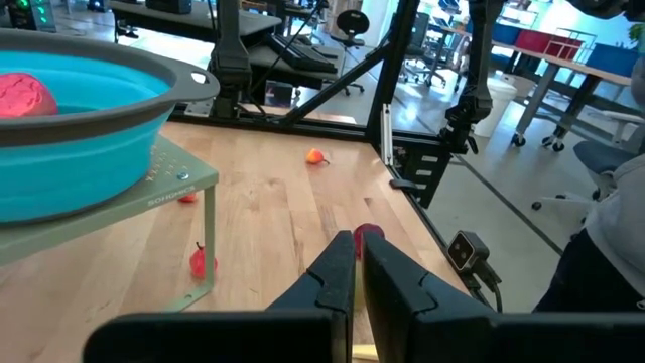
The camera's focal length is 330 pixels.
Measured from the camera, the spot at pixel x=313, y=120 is 82.6 centimeters away.
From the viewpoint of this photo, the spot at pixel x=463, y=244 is 45.9 centimeters away.
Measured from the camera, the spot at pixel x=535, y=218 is 237.2 centimeters away.
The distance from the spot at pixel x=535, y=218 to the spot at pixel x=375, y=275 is 276.3 centimeters.
